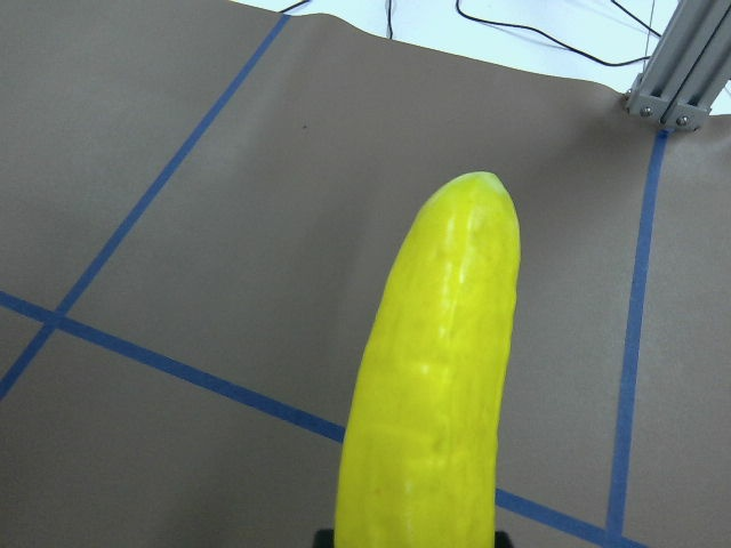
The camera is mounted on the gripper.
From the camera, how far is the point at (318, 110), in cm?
50.4 cm

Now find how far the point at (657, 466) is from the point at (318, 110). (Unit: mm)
400 mm

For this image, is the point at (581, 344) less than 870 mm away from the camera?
yes

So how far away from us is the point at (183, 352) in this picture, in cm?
37.5 cm

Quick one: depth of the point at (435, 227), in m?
0.165 m

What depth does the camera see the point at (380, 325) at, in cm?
15.5 cm

